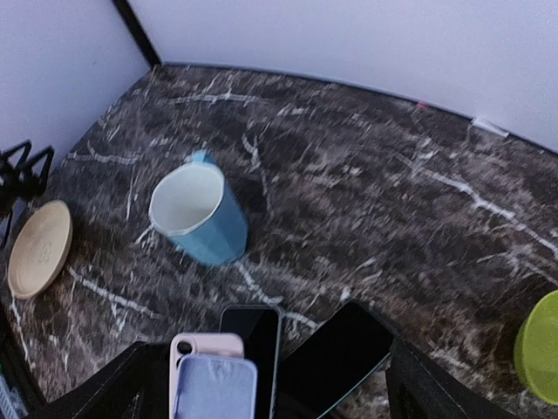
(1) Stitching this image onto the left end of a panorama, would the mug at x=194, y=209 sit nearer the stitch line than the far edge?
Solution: No
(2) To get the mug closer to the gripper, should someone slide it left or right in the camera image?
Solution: Right
